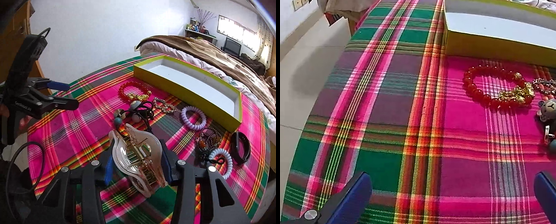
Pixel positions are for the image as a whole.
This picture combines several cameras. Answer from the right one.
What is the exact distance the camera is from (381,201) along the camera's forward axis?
0.428 ft

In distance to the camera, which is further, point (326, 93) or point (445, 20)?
point (445, 20)

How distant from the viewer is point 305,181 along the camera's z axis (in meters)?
0.137

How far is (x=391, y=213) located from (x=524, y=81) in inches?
7.41

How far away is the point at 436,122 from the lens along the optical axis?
6.73 inches

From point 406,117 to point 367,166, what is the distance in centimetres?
5.6

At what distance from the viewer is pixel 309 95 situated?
881mm

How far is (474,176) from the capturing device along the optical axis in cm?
14.0

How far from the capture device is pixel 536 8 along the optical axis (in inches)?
11.24

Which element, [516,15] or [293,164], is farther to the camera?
[516,15]

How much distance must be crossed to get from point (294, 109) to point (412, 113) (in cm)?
89.7

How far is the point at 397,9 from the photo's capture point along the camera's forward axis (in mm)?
314

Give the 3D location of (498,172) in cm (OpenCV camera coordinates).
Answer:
(6.4, 4.9, 14.2)

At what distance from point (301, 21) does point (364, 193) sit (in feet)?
5.183

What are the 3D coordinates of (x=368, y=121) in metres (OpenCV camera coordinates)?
(-0.045, 0.008, 0.172)

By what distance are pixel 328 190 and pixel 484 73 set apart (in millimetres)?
196

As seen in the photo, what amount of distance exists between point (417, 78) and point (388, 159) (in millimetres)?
93

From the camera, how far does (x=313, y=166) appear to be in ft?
0.476

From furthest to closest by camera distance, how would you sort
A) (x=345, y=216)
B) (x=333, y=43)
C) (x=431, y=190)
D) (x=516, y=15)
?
(x=333, y=43)
(x=516, y=15)
(x=431, y=190)
(x=345, y=216)

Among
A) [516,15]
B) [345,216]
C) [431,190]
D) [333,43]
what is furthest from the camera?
[333,43]

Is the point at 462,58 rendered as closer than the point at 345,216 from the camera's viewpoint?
No

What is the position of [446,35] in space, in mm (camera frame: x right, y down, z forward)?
(31, -90, 217)

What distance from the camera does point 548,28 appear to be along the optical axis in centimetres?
30.1
